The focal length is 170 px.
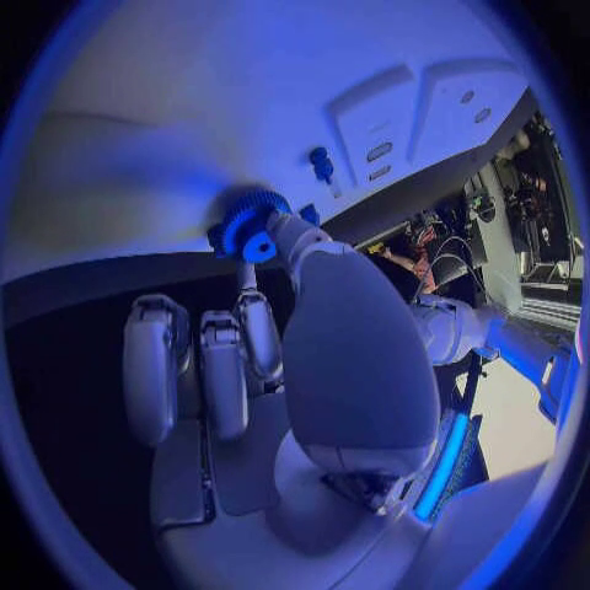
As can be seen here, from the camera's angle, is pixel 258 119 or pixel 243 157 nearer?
pixel 258 119

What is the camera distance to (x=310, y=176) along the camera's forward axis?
12.8 centimetres

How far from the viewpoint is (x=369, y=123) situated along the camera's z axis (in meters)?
0.08

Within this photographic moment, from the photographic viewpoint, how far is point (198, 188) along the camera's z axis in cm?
8.9

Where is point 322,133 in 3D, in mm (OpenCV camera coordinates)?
(20, -82, 86)

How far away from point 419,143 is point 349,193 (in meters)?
0.09

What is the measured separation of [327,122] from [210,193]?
0.08 m

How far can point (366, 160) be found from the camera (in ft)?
0.37

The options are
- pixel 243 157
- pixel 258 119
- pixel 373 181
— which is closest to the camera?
pixel 258 119

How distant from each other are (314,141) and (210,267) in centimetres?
19.9

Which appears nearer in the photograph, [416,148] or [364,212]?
[416,148]

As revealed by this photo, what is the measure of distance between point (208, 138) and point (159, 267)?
14.5cm

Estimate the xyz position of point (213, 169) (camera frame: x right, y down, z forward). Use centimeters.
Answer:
(-4.5, -5.9, 8.1)

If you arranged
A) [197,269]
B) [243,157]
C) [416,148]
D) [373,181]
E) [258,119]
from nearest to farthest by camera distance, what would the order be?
[258,119]
[243,157]
[416,148]
[373,181]
[197,269]

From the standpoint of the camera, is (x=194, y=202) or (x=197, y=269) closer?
(x=194, y=202)

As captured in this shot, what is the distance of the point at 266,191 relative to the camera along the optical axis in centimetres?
12.1

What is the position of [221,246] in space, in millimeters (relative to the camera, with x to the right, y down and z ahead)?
(-59, -33, 135)

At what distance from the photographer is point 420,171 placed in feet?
0.54

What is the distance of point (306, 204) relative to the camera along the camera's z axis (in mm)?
176

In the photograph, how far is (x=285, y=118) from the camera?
0.227 ft

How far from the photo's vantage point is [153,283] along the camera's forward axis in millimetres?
180

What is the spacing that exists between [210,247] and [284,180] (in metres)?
0.10

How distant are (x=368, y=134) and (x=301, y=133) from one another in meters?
0.05
